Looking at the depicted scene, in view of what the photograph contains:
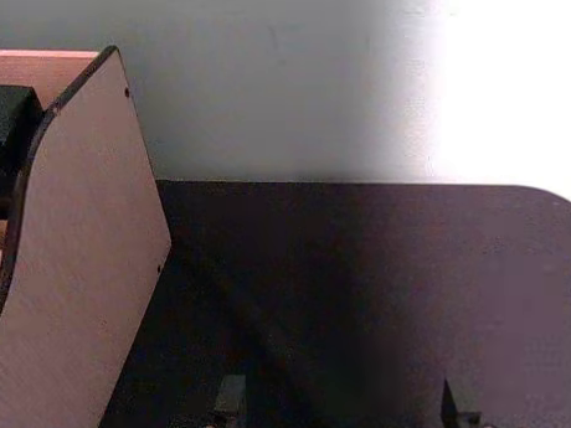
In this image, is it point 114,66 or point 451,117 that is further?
point 451,117

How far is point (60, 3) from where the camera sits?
1.091 ft

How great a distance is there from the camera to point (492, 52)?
1.083 ft

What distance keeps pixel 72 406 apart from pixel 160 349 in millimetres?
61

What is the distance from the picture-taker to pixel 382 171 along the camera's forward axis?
402 mm

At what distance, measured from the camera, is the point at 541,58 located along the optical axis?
0.330 meters

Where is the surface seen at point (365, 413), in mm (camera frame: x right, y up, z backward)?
(40, -100, -238)

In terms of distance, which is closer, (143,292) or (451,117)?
(143,292)

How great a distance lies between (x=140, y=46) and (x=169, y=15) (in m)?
0.032

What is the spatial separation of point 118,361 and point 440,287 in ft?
0.629

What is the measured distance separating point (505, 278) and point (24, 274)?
26.6 cm

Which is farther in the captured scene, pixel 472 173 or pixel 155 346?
pixel 472 173

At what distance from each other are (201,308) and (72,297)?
0.089 metres

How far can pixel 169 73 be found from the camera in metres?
0.359

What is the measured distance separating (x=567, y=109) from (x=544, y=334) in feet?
0.595

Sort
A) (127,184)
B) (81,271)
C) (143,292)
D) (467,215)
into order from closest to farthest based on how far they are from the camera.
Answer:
(81,271) → (127,184) → (143,292) → (467,215)

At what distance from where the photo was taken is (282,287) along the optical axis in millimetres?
303

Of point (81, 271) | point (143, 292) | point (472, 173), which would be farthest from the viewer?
point (472, 173)

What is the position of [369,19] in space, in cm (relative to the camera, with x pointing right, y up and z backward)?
(5.5, 12.8, -32.3)

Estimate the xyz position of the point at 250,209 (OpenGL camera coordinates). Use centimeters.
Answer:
(-2.5, 0.3, -36.2)

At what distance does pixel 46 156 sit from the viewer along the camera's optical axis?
19.8cm

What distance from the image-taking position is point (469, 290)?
0.296 metres

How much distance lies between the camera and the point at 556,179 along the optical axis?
39.6 centimetres
